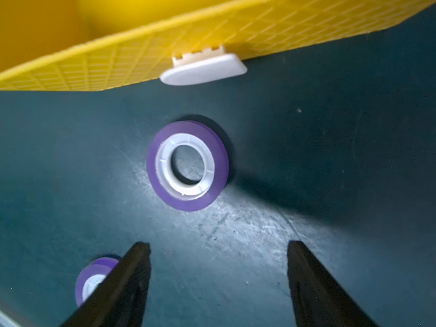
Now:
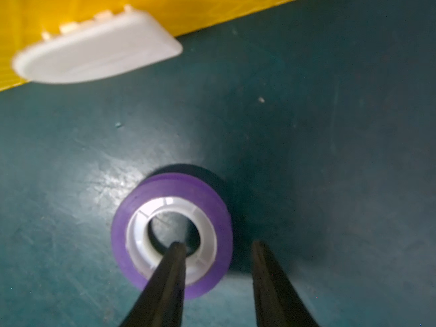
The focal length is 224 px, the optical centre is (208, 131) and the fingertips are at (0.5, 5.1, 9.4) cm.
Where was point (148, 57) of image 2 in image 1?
[226, 74]
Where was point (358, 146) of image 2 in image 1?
[376, 156]
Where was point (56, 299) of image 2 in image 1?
[134, 233]
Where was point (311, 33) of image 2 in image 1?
[343, 65]
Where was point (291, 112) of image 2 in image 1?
[321, 122]
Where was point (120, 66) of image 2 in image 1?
[209, 78]
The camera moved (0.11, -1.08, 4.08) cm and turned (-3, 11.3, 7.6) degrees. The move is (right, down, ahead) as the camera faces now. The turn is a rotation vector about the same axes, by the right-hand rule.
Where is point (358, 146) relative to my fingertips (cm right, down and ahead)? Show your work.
Match in image 1: (376, 156)
Lens distortion: small
Corrected for the turn = (376, 156) rotated by (3, -11.3, -7.6) degrees = (316, 125)
Parallax in x = 316 - 358 = -42 px
Pixels from centre = 316 - 208 = 108 px
Depth = (focal length · move right - pixels from centre · move ahead) / parallax = (224 · 0.11 - 108 · 4.08) / (-42) = (24.64 - 440.64) / (-42) = -416 / (-42) = 9.9 cm
Right of the camera = (x - centre x) · depth / focal length = (358 - 208) · 9.9 / 224 = 6.6 cm
Down from the camera = (y - centre y) · depth / focal length = (146 - 131) · 9.9 / 224 = 0.7 cm
From the fingertips = (right, down, depth) - fingertips = (6.6, 0.7, 9.9) - (0.5, 5.1, 9.4) = (6.1, -4.4, 0.5) cm
Would closing now pinch that exact spot? no
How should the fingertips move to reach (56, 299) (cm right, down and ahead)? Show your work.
Match in image 1: (134, 233)
Lens distortion: small
Corrected for the turn = (134, 233) rotated by (3, -11.3, -7.6) degrees = (98, 239)
Parallax in y = 239 - 299 = -60 px
Pixels from centre = 239 - 131 = 108 px
Depth = (focal length · move down - pixels from centre · move ahead) / parallax = (224 · (-1.08) - 108 · 4.08) / (-60) = (-241.92 - 440.64) / (-60) = -682.56 / (-60) = 11.4 cm
Right of the camera ≈ -7.8 cm
Down from the camera ≈ 8.0 cm
From the fingertips = (right, down, depth) - fingertips = (-7.8, 8.0, 11.4) - (0.5, 5.1, 9.4) = (-8.3, 2.9, 2.0) cm
Would closing now pinch that exact spot? no
